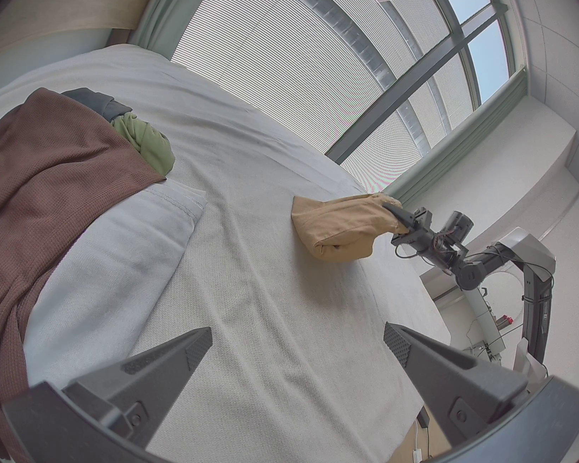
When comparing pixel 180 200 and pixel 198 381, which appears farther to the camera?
pixel 180 200

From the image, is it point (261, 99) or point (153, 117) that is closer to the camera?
point (153, 117)

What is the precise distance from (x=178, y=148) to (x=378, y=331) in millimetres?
571

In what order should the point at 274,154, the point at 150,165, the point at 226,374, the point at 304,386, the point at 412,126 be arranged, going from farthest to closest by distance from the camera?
1. the point at 412,126
2. the point at 274,154
3. the point at 150,165
4. the point at 304,386
5. the point at 226,374

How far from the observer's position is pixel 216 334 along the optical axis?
0.174m

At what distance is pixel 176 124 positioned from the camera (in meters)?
0.343

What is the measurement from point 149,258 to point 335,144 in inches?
62.11

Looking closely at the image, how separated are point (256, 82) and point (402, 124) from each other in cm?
121.1

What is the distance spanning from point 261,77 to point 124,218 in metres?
1.214

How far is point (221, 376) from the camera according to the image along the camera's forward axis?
0.482 feet

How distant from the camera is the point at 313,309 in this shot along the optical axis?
0.951 ft

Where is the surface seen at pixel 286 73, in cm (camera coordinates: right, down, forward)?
(-2.5, -98.6, 94.0)

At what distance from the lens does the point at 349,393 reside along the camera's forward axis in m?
0.213

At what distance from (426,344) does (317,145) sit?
1.559 meters

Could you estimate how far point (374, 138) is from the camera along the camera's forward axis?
135.8 cm

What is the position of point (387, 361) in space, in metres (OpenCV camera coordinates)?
(0.211, 0.280, 0.313)

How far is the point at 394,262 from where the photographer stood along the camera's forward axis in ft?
2.504

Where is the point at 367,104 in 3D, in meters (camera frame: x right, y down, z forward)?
(0.603, -0.999, 1.203)

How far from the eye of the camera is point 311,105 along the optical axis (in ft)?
3.752

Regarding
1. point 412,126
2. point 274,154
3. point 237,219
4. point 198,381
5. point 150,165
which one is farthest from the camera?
point 412,126

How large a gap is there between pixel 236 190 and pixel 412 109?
167.5 cm

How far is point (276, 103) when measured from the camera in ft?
3.552

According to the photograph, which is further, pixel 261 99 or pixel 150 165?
pixel 261 99
